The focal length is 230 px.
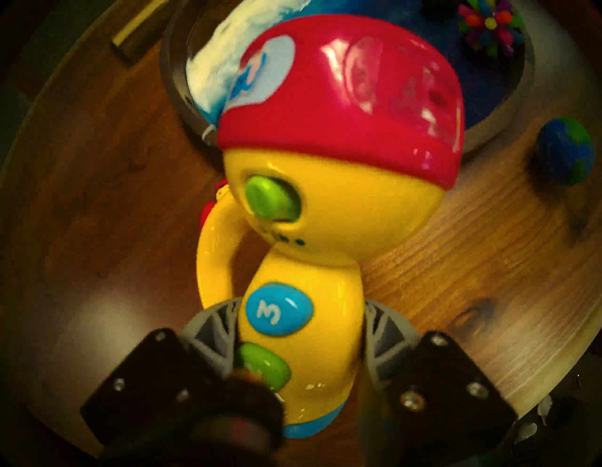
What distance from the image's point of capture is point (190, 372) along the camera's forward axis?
0.06 metres

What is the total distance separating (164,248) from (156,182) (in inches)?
3.14

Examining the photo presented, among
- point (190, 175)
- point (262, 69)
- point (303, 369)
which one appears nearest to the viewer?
point (262, 69)

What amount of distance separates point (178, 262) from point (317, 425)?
8.15 inches

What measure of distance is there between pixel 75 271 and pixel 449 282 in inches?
18.37

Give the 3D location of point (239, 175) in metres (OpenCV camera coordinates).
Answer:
(-0.019, -0.018, 0.071)

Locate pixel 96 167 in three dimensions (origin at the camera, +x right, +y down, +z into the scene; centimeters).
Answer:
(-29.1, -9.7, 27.8)

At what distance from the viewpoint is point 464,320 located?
0.18 meters

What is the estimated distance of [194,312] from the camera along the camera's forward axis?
0.759 ft

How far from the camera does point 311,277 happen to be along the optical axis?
0.283ft

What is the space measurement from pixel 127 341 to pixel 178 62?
342mm

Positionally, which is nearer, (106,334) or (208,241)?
(208,241)

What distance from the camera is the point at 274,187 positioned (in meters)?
0.06

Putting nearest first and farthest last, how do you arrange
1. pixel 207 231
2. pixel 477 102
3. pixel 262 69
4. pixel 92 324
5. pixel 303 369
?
1. pixel 262 69
2. pixel 303 369
3. pixel 207 231
4. pixel 477 102
5. pixel 92 324

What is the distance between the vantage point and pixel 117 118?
0.908 ft

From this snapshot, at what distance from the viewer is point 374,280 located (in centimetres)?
19.9

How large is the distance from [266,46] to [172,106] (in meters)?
0.26

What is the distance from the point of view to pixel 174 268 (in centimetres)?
23.9

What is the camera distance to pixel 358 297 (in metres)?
0.09

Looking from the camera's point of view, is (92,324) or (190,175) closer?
(190,175)

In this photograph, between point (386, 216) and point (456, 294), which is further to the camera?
point (456, 294)

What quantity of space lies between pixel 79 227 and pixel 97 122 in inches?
6.42

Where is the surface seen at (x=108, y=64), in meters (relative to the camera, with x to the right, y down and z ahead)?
(-0.331, -0.294, 0.298)
